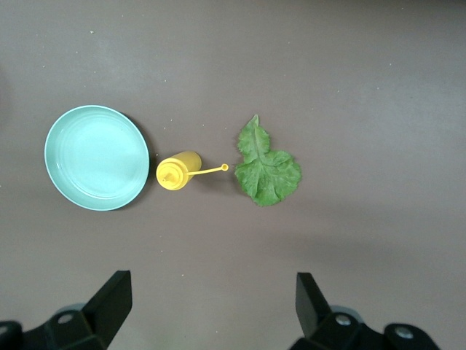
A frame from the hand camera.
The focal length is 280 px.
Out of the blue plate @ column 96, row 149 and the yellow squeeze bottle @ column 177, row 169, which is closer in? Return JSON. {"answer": "yellow squeeze bottle"}
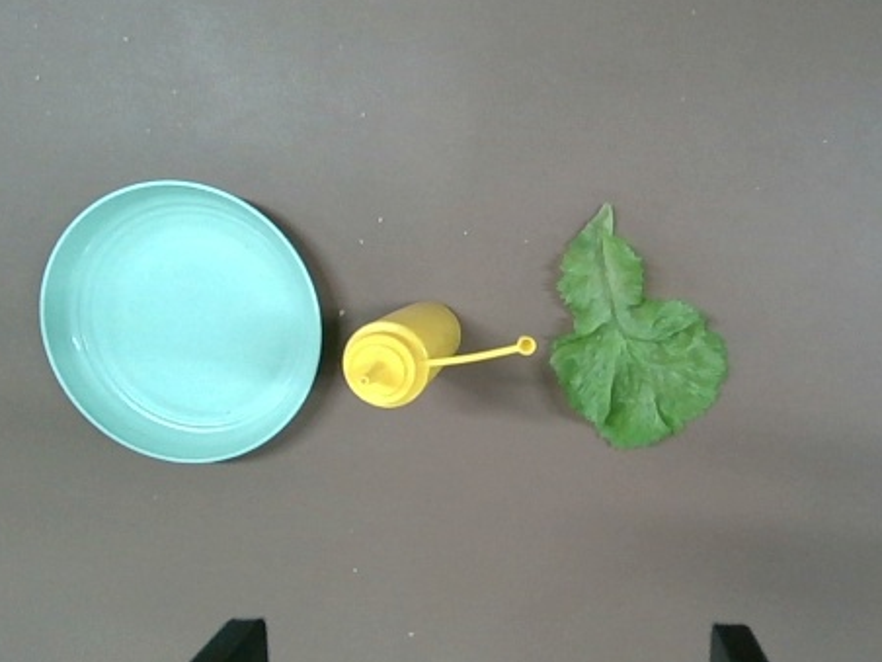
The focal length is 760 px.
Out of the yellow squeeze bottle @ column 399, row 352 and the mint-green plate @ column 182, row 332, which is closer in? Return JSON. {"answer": "yellow squeeze bottle"}
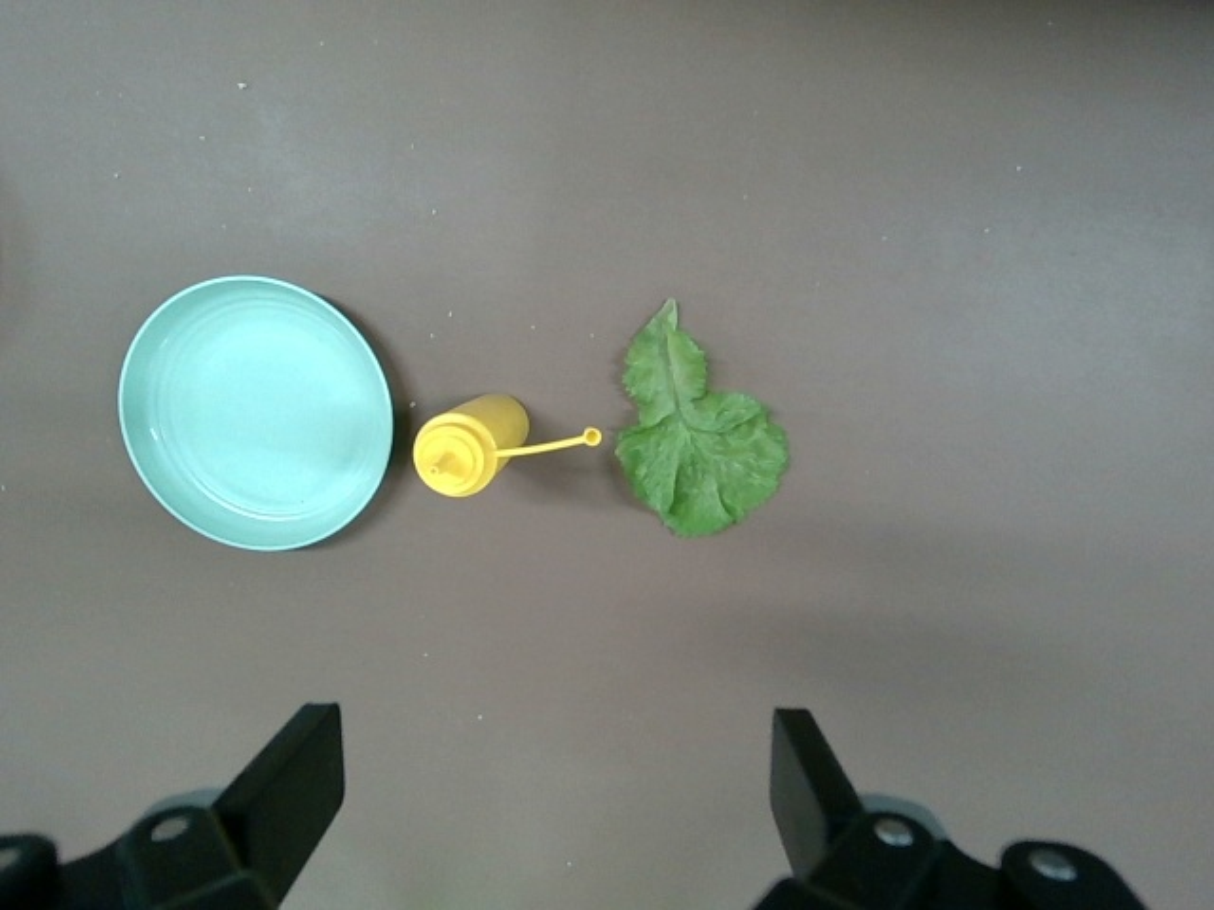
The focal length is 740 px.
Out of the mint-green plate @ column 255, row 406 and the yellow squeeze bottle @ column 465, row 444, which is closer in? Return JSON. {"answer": "yellow squeeze bottle"}
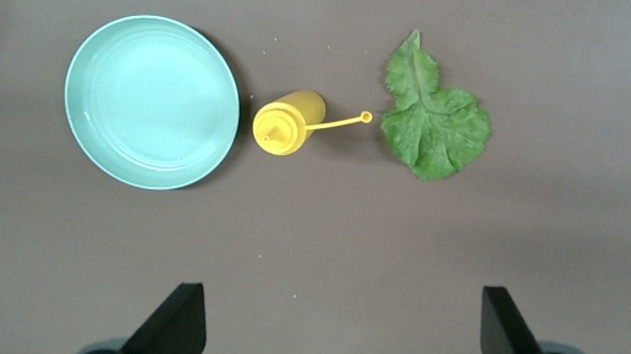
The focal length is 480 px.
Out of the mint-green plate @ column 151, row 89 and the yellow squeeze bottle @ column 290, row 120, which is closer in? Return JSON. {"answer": "yellow squeeze bottle"}
